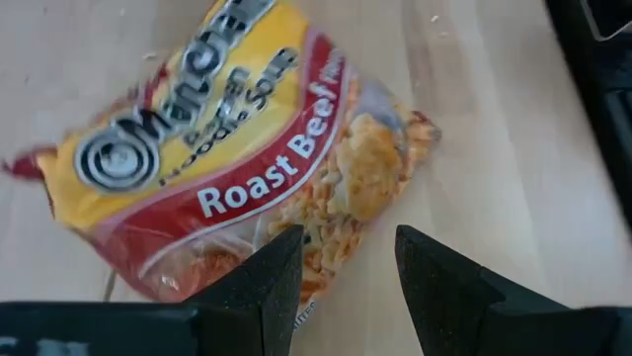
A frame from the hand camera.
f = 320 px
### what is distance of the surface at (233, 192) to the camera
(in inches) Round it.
4 inches

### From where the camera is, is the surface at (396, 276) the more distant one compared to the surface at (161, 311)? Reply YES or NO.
YES

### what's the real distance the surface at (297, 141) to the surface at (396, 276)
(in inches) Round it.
3 inches

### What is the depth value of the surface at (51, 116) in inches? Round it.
6 inches

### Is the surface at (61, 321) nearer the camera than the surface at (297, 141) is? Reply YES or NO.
YES

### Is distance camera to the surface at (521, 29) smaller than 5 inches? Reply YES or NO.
NO

